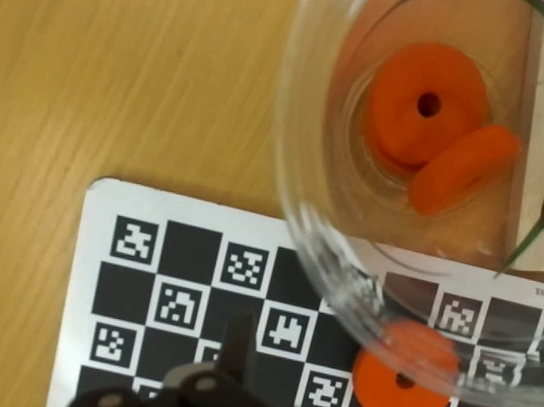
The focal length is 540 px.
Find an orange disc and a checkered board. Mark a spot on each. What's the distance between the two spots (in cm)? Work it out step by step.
Orange disc: at (429, 108), depth ≈ 16.9 cm
Checkered board: at (186, 259), depth ≈ 19.0 cm
Gap in the image plane ≈ 9.4 cm
Depth gap = 19.0 - 16.9 = 2.1 cm
Straight-line distance = √(gap in the image plane² + depth gap²) = √(9.4² + 2.1²) = 9.6 cm
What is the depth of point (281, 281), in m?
0.192
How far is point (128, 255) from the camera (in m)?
0.189
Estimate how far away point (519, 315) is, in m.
0.195
